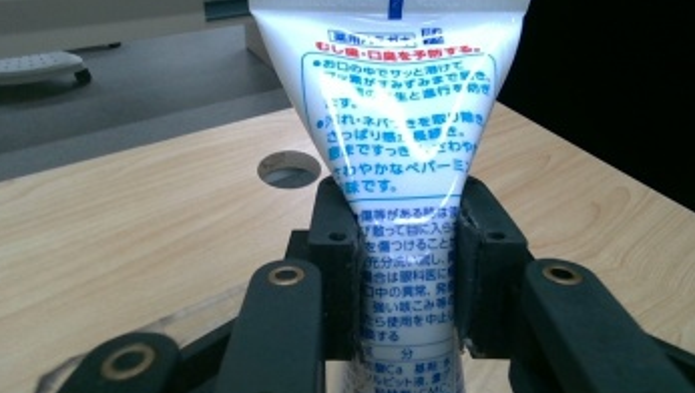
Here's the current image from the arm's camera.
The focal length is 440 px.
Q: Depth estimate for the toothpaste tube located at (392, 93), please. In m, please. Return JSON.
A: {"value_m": 0.093}
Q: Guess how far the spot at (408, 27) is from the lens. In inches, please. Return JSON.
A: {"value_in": 3.7}
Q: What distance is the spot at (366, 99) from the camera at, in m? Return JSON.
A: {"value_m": 0.092}
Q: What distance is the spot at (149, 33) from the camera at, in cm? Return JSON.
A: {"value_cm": 121.2}
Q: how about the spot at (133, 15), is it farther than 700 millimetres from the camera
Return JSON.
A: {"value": true}
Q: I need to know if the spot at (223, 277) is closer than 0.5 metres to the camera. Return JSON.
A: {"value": true}
